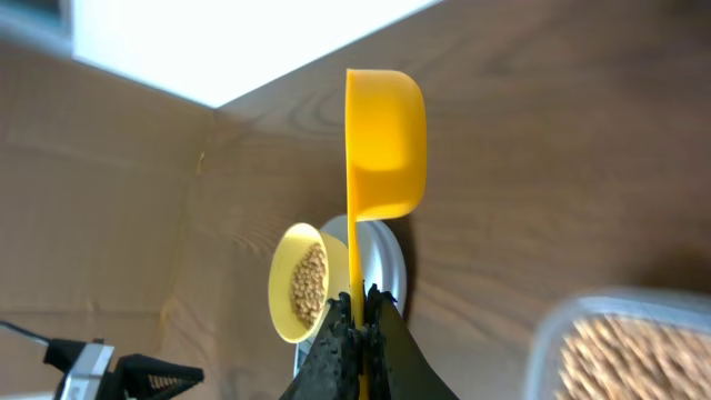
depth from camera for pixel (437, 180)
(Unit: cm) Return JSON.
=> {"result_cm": 36.6}
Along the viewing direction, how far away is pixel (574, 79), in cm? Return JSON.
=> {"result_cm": 28.1}
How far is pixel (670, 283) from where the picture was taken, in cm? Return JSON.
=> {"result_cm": 21.2}
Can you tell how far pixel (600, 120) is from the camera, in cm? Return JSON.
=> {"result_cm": 26.1}
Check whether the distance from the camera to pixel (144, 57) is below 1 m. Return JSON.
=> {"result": true}
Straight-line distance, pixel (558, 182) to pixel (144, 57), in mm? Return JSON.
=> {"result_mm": 843}
